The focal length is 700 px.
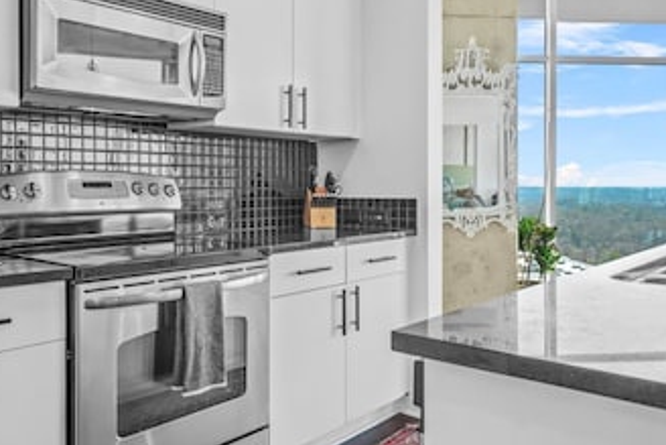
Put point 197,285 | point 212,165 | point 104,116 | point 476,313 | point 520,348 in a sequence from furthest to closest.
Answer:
point 212,165 > point 104,116 > point 197,285 > point 476,313 > point 520,348

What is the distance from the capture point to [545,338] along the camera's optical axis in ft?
3.57

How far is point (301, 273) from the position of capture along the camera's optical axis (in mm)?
2777

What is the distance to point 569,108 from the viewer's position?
5.78 meters

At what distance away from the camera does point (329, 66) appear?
332cm

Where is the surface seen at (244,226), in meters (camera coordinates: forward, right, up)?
(3.34, -0.42, -0.02)

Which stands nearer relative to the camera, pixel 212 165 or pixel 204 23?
pixel 204 23

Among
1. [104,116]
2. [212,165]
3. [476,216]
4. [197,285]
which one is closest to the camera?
[197,285]

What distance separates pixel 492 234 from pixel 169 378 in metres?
3.36

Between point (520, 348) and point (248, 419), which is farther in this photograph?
point (248, 419)

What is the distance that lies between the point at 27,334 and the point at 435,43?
230cm

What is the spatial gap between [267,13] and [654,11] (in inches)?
164

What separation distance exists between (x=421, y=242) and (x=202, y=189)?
1.07 meters

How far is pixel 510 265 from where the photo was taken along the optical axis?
5.11m

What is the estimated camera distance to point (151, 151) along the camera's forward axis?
113 inches

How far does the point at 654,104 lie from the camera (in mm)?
5832

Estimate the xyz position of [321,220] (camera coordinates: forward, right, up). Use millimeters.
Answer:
(3442, -55, 14)

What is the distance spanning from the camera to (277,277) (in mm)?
2663

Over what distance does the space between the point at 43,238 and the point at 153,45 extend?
76 cm

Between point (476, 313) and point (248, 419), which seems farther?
point (248, 419)

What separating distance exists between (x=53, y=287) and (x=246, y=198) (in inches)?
60.3

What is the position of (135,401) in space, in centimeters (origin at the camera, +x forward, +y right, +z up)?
(210, -58, -52)

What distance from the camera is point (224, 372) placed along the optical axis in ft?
7.82
